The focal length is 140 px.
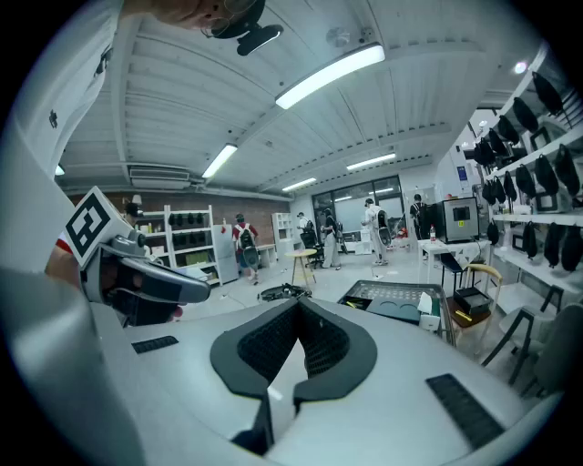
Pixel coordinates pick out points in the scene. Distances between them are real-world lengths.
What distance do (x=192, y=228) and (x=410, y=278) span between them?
14.538 ft

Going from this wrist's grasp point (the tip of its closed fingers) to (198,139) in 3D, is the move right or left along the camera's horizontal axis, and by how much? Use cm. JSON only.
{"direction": "left", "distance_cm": 166.6}

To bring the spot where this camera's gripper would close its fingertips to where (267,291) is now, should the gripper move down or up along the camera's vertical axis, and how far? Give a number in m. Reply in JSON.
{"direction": "down", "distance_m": 1.008}

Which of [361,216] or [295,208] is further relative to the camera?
[295,208]

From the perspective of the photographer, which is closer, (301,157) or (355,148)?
(355,148)

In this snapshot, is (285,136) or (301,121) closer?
(301,121)

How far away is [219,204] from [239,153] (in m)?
1.880

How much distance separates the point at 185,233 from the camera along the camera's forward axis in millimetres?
2527

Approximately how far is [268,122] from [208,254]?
10.309 ft

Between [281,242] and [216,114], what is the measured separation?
4298 millimetres

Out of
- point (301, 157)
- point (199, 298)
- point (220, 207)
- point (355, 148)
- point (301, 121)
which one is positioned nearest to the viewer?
point (199, 298)

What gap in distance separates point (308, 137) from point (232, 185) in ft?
9.419

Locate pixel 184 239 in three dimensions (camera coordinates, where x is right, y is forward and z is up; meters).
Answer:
(-2.385, 2.456, -0.158)

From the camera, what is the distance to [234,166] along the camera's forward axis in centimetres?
294.9

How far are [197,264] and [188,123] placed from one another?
9.307 ft

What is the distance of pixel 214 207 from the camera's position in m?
3.645

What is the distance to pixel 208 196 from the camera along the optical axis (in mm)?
3517

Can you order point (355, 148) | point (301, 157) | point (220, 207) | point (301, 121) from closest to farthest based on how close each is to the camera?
point (301, 121) < point (355, 148) < point (301, 157) < point (220, 207)

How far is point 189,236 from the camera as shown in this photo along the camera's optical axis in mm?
2597

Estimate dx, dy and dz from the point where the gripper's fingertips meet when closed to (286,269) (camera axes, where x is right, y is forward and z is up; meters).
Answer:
(-0.285, 3.727, -1.014)

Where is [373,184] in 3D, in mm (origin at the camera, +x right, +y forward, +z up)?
(2661, 4328, 1684)

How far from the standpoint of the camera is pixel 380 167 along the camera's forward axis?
392.7 centimetres

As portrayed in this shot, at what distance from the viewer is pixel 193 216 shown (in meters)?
2.691

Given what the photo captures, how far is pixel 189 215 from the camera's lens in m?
2.584

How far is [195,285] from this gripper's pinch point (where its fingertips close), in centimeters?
10.7

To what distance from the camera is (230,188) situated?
3905mm

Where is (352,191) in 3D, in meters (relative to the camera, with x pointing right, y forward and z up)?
(2.081, 4.801, 1.516)
